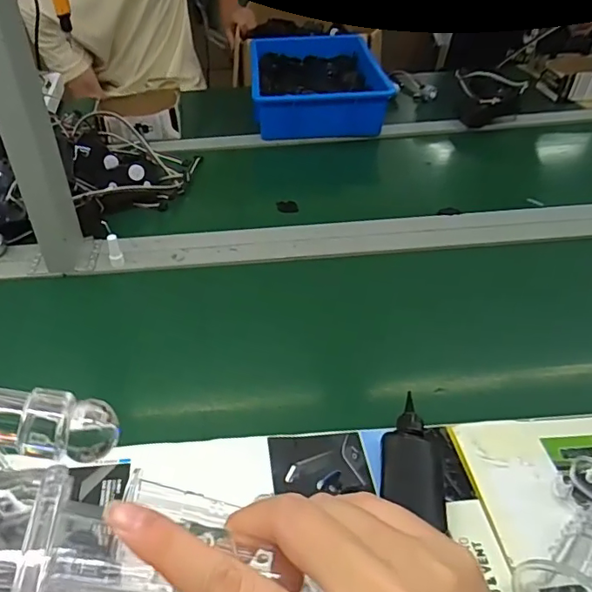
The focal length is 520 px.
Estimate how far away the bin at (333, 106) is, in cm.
119.7
